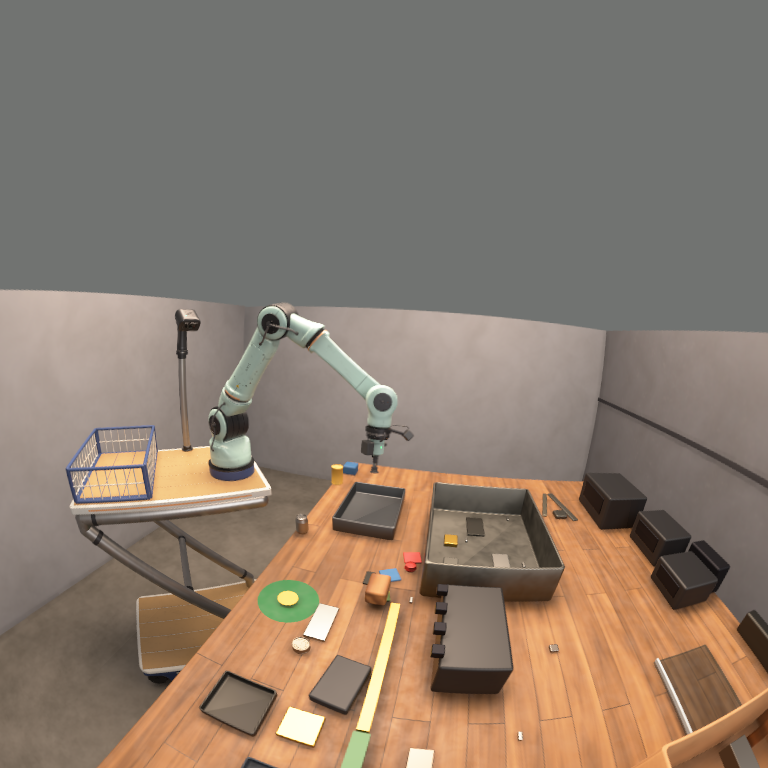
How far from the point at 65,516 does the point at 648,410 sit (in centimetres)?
377.4

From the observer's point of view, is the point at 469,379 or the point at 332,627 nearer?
the point at 332,627

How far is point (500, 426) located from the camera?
2.798m

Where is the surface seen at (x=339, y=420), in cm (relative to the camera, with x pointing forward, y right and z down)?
(306.8, -42.1, 34.5)

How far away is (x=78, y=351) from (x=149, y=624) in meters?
1.490

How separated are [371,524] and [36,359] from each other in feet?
6.075

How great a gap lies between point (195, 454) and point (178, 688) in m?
0.925

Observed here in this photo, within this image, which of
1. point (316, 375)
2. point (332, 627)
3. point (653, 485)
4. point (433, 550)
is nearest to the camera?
point (332, 627)

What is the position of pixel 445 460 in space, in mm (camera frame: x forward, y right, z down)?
(2935, 568, 707)

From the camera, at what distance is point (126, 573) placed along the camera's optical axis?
1360 mm

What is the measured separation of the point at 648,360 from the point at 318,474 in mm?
3103

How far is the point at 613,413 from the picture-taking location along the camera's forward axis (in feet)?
7.475

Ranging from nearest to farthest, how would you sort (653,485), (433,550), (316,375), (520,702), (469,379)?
1. (520,702)
2. (433,550)
3. (653,485)
4. (469,379)
5. (316,375)

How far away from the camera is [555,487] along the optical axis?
156.3cm

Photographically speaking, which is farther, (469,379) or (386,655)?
(469,379)

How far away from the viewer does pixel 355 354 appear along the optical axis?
2948mm

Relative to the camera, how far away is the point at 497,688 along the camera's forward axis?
0.460 m

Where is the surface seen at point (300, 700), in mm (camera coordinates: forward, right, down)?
(447, -177, 672)

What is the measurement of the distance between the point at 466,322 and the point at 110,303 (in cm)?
269.2

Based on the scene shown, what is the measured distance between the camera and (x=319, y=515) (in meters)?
1.255

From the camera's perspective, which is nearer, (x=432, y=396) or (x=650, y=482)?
(x=650, y=482)

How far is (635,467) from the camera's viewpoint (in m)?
1.827

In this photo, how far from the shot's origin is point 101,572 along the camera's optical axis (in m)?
1.273
